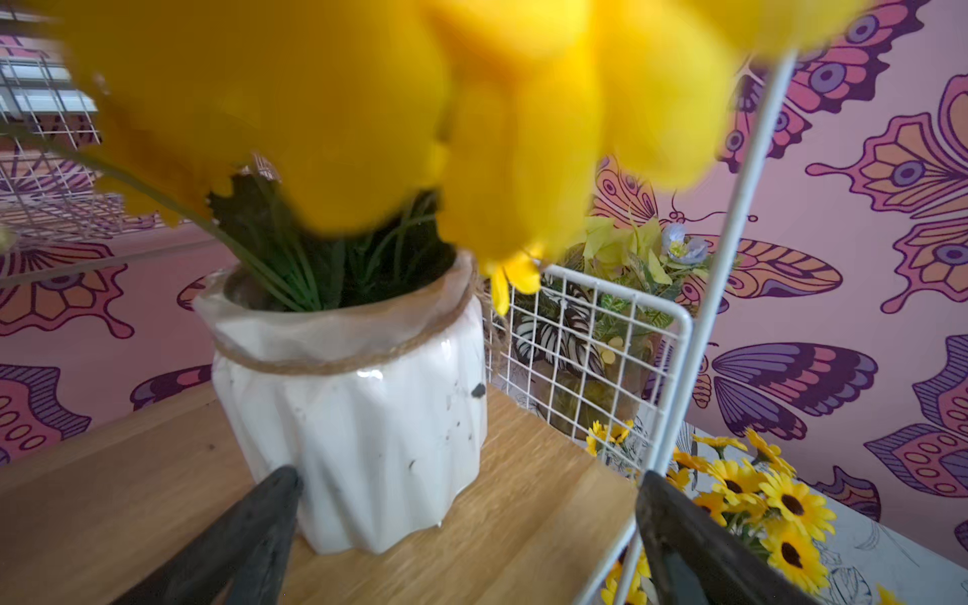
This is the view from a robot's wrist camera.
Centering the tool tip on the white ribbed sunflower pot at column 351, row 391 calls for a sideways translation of 0.029 meters to the left.
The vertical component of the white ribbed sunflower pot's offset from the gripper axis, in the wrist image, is 0.032 meters up.
